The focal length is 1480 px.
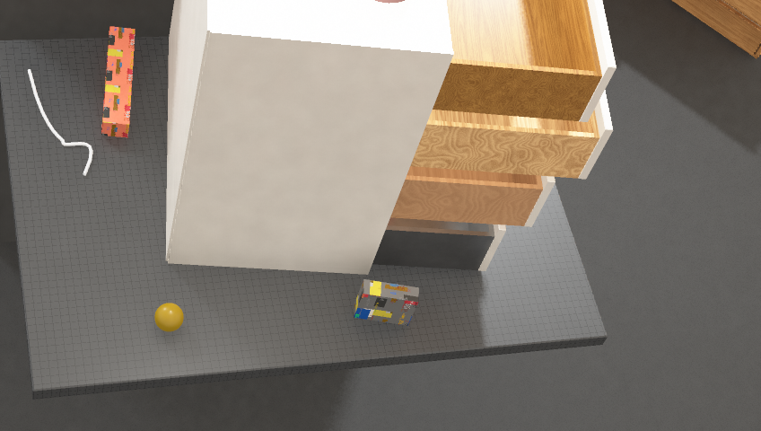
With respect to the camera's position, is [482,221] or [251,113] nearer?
[251,113]

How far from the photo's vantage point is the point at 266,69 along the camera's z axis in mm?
1917

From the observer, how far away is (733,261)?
3.50 m

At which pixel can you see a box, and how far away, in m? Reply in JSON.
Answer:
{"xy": [386, 302], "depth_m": 2.257}

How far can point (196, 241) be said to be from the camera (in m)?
2.24

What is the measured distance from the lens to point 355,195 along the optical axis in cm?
216.6

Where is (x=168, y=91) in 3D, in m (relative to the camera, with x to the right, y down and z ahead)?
(-0.354, -0.208, 2.467)

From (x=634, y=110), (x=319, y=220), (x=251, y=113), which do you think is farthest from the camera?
(x=634, y=110)

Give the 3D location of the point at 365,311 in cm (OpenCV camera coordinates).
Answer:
(-2.3, 14.8, 228.1)

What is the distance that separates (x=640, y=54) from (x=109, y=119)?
1855 mm

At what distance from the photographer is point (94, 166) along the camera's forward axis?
2355 mm

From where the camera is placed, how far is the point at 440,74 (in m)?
1.95

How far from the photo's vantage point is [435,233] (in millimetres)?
2293

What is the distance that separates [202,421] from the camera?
9.750 feet

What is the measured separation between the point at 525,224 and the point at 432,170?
0.17 meters

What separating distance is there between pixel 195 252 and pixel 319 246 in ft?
0.62

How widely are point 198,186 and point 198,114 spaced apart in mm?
166
